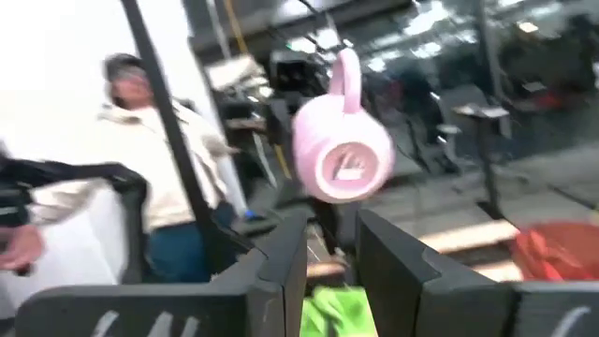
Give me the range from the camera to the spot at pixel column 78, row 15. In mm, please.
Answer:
Roughly 2400mm from the viewpoint.
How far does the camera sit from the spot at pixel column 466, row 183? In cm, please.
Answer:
Maybe 340.4cm.
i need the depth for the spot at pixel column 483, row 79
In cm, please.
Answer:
Looks like 319.0cm.
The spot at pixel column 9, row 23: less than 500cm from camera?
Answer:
Yes.
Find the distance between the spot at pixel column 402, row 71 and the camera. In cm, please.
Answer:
Looks like 350.8cm.
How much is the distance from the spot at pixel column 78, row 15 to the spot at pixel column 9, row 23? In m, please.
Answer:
Somewhere around 0.426m.
